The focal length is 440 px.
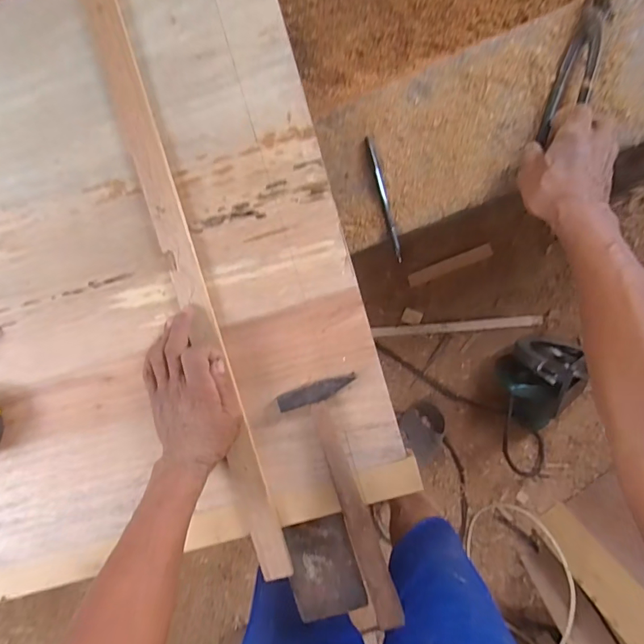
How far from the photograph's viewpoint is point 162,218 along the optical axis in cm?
47.9

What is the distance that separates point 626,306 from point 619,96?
0.31 metres

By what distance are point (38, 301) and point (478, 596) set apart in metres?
0.67

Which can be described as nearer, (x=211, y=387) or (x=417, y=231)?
(x=211, y=387)

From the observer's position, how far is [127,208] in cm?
49.2

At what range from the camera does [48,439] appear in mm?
506

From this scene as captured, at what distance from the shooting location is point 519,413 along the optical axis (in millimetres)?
999

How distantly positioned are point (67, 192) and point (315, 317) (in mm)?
314

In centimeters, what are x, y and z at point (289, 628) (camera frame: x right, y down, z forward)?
(-4.3, 40.7, 58.0)

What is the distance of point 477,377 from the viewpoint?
112.7cm

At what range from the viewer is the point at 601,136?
434 mm

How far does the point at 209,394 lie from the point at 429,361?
2.592 feet

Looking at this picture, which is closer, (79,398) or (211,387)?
(211,387)

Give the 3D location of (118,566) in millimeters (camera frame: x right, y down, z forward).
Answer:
(-172, 207, 370)

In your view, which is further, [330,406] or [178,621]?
[178,621]

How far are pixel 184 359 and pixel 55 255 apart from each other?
0.21 metres

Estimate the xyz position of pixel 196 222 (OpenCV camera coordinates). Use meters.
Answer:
(-0.141, -0.111, 0.489)

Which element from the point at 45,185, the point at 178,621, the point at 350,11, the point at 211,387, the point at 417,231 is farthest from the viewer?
the point at 178,621

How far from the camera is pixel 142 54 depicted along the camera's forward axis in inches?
18.84

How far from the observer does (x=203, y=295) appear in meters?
0.48

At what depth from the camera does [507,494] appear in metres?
1.14

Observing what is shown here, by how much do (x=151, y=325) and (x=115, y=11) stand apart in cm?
34.2

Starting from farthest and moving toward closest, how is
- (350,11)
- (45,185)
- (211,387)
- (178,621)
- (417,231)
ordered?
(178,621), (417,231), (350,11), (45,185), (211,387)
